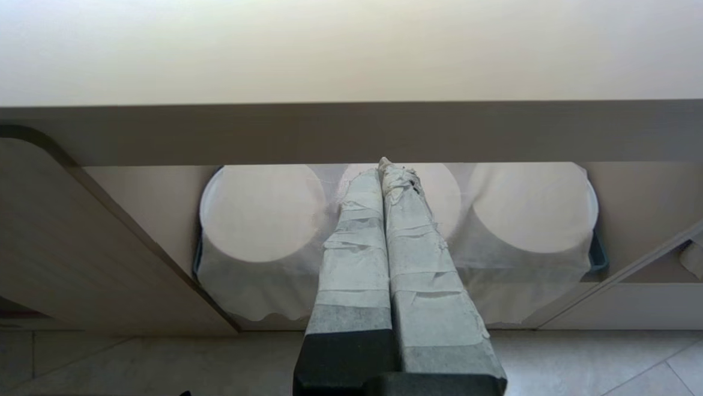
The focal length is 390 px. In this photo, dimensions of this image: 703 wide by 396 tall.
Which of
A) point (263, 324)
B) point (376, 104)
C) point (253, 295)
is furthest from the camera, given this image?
point (263, 324)

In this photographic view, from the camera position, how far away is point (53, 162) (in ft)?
1.267

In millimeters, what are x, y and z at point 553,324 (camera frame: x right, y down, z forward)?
(529, 333, 1004)

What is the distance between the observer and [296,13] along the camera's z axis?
15.22 inches

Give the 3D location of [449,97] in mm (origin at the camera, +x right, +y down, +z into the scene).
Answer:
(82, -84, 324)

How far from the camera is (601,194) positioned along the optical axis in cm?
75.1

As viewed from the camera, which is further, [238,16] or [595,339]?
[595,339]

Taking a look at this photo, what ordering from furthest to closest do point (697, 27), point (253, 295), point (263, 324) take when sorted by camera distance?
point (263, 324), point (253, 295), point (697, 27)

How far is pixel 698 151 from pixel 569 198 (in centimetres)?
35.9

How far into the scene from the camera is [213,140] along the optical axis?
1.223 feet

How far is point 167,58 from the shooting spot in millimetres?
350

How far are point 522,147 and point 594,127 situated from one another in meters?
0.064

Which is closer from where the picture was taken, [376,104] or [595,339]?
[376,104]

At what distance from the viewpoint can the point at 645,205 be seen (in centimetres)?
63.8

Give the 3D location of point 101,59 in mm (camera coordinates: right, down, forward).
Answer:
(-231, -127, 351)

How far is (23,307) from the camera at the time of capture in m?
1.036

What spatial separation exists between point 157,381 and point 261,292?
53.1 centimetres

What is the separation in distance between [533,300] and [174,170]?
755 mm

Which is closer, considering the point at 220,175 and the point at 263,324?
the point at 220,175

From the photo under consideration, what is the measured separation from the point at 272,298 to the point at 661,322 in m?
1.025

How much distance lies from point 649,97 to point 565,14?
12.0 centimetres

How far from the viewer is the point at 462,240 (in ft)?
2.347

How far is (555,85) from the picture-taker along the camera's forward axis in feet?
1.093
